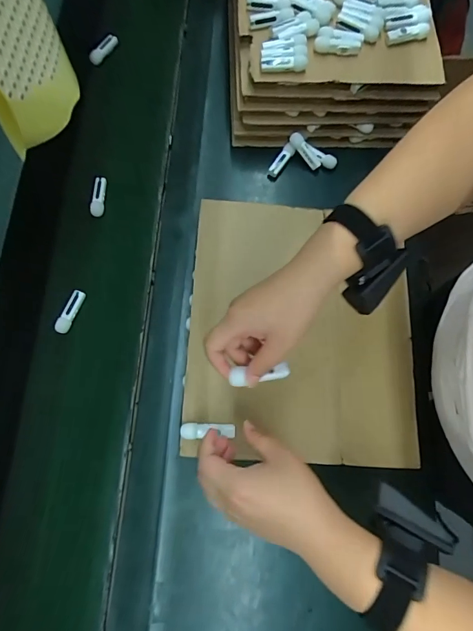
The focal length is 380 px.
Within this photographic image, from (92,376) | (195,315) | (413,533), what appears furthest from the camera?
(92,376)

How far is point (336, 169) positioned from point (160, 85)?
0.410m

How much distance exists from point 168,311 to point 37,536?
1.141 feet

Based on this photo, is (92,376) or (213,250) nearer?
(213,250)

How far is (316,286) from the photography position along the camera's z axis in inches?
12.74

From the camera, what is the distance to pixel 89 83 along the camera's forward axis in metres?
0.672

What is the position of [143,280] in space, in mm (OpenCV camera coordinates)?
(-149, -55, 600)

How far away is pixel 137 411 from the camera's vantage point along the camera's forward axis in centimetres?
52.9

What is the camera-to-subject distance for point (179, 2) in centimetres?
74.5

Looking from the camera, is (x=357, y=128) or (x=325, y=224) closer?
(x=325, y=224)

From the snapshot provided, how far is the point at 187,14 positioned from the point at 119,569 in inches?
35.36

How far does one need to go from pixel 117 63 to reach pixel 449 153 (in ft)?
2.166

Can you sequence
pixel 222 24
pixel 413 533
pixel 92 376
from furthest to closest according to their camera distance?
pixel 222 24 → pixel 92 376 → pixel 413 533

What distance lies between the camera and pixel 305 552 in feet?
0.985

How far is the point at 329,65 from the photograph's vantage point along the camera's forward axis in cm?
54.4

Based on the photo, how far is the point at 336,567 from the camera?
0.288 m

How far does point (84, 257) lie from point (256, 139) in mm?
333

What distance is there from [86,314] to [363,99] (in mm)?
534

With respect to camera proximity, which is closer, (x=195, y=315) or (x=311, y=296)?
(x=311, y=296)

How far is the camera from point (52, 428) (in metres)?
0.565

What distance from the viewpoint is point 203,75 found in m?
0.720

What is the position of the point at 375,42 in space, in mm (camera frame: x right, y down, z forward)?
(203, -398, 550)

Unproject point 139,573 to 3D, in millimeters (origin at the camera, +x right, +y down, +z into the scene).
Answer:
(-117, 313, 457)
